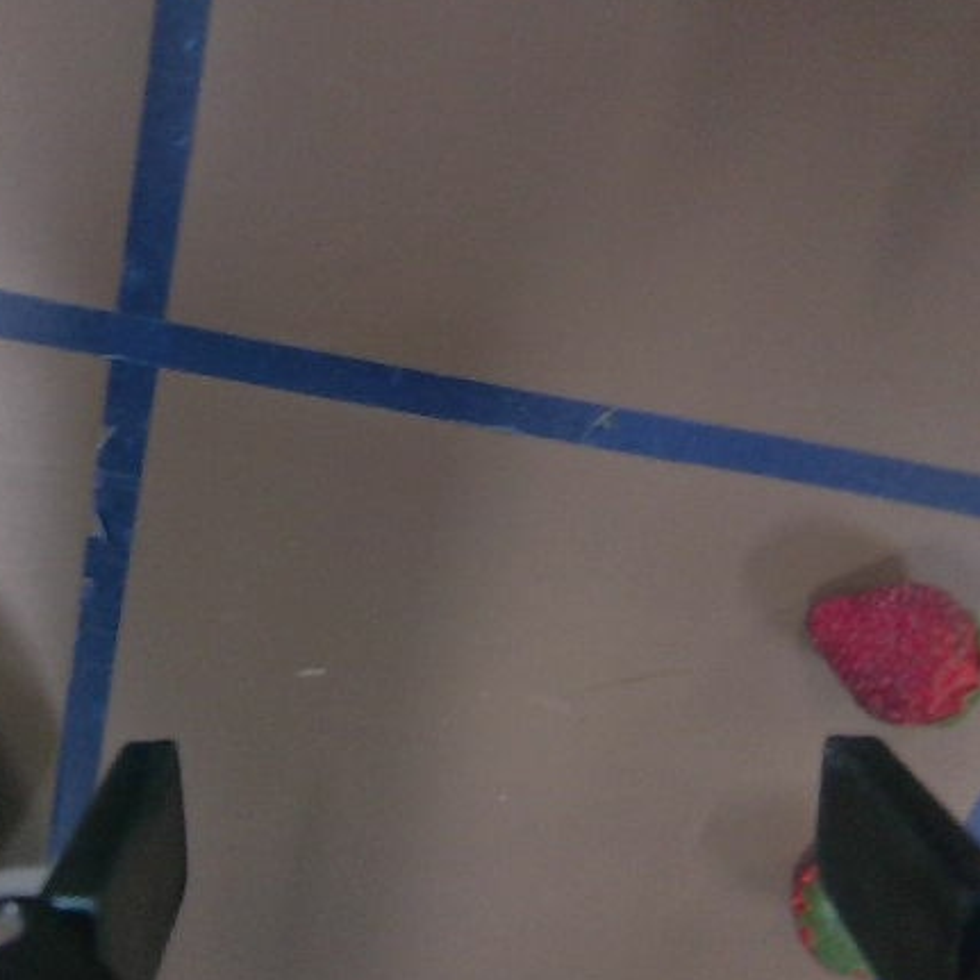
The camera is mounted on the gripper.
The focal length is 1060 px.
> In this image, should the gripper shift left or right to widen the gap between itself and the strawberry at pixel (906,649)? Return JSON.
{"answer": "left"}
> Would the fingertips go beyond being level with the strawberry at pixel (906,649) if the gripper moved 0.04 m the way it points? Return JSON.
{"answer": false}
